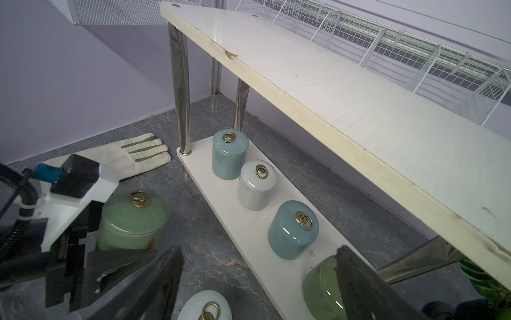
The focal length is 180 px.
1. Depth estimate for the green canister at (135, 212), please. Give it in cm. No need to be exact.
24 centimeters
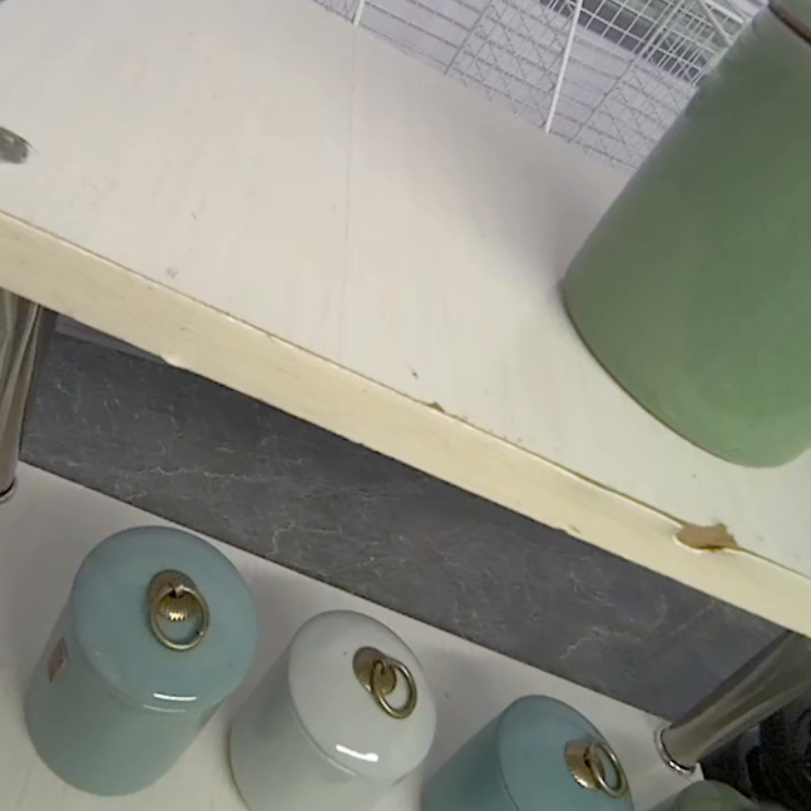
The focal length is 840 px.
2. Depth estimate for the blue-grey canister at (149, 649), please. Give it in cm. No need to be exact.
33 centimeters
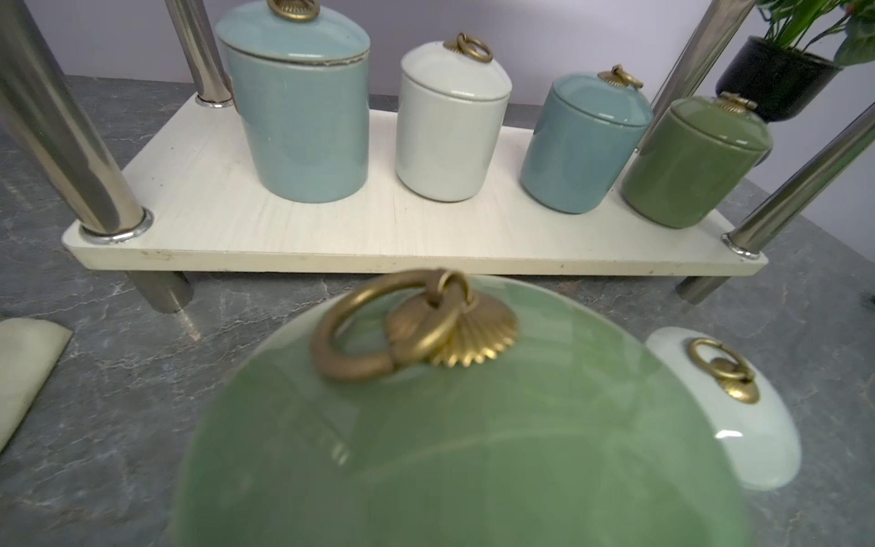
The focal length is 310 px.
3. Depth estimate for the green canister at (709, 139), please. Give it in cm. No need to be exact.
22 centimeters
